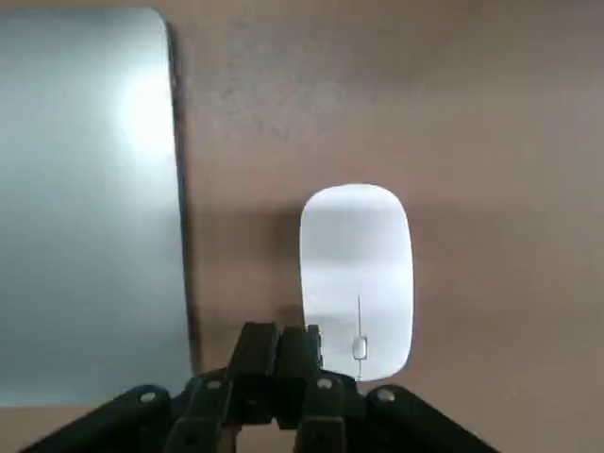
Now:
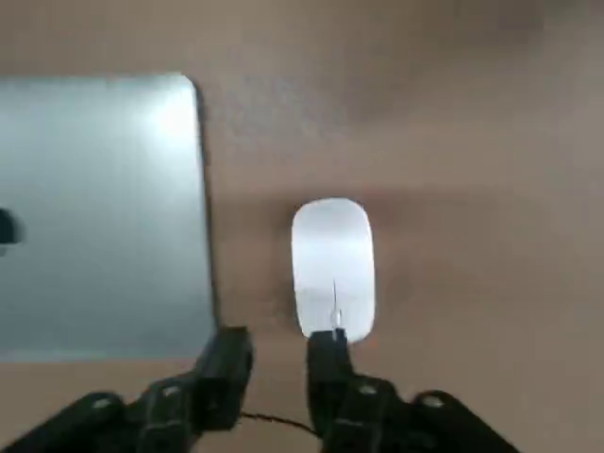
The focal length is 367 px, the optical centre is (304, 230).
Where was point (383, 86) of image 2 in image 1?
[422, 32]
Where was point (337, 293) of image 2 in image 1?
[362, 314]
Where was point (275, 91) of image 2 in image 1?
[276, 38]
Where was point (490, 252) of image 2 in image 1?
[563, 256]
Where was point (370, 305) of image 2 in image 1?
[407, 329]
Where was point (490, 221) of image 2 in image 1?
[563, 214]
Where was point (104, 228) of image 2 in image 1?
[42, 226]
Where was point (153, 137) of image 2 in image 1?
[110, 99]
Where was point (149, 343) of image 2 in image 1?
[104, 384]
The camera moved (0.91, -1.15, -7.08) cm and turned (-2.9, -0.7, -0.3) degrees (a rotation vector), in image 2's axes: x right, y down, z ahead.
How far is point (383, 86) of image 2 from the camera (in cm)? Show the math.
Match in image 1: (422, 32)
Lens distortion: small
Without the rotation = (422, 32) rotated by (2.9, 0.7, 0.3) degrees = (432, 7)
Disparity in y = 7 - 86 = -79 px
Pixels from centre = 7 - 230 = -223 px
Depth = (focal length * move down - pixels from centre * move ahead) / disparity = (367 * (-1.15) - (-223) * (-7.08)) / (-79) = (-422.05 - 1578.84) / (-79) = -2000.89 / (-79) = 25.3 cm
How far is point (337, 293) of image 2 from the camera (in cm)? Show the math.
Match in image 1: (362, 314)
Lens distortion: small
Without the rotation = (362, 314) rotated by (2.9, 0.7, 0.3) degrees = (366, 295)
Disparity in x = 366 - 337 = 29 px
Pixels from centre = 366 - 304 = 62 px
Depth = (focal length * move right - pixels from centre * move ahead) / disparity = (367 * 0.91 - 62 * (-7.08)) / 29 = (333.97 - (-438.96)) / 29 = 772.93 / 29 = 26.7 cm
